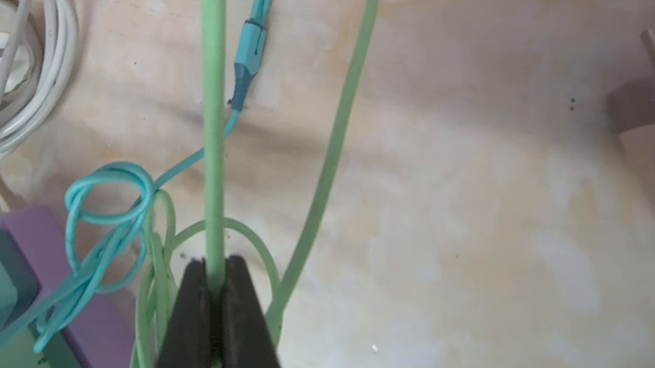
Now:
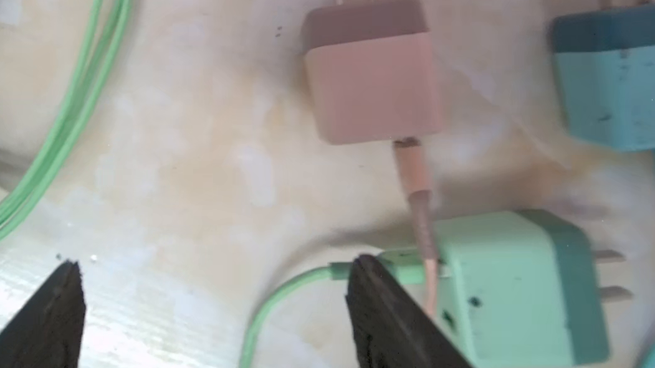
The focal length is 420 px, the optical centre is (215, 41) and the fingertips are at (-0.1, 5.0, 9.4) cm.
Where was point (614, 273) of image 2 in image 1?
out of view
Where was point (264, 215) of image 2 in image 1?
[587, 325]
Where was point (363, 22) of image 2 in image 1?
out of view
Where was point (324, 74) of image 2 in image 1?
out of view
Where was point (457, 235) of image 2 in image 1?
out of view
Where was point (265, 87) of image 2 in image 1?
[564, 168]
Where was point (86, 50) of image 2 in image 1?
[344, 129]
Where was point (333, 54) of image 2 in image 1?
out of view
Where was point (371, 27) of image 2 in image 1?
out of view
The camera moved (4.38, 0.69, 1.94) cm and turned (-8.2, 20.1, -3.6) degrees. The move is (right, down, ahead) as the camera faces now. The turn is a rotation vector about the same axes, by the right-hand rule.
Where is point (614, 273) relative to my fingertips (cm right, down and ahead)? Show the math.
Same point in image 1: out of view, so can't triangulate
Depth ≈ 15.9 cm
Right of the camera ≈ 15.1 cm
Down from the camera ≈ 8.3 cm
From the fingertips = (right, down, depth) − fingertips = (15.1, 8.3, 15.9) − (-0.1, 5.0, 9.4) = (15.2, 3.3, 6.5) cm
If I closed now, would that point be between the fingertips? no
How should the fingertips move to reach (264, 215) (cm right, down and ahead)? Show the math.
Same point in image 1: (587, 325)
Lens distortion: small
With the camera's turn undone = (587, 325) rotated by (8.2, -20.1, 3.6) degrees = (353, 216)
Parallax in x = 353 − 264 = 89 px
Pixels from centre = 353 − 215 = 138 px
Depth = (focal length × move right − pixels from centre × move ahead) ÷ parallax = (420 × 4.38 − 138 × 1.94) ÷ 89 = (1839.6 − 267.72) ÷ 89 = 1571.88 ÷ 89 = 17.7 cm
Right of the camera ≈ 2.1 cm
Down from the camera ≈ 6.9 cm
From the fingertips = (right, down, depth) − fingertips = (2.1, 6.9, 17.7) − (-0.1, 5.0, 9.4) = (2.2, 1.9, 8.3) cm
If I closed now, would that point be between the fingertips? no
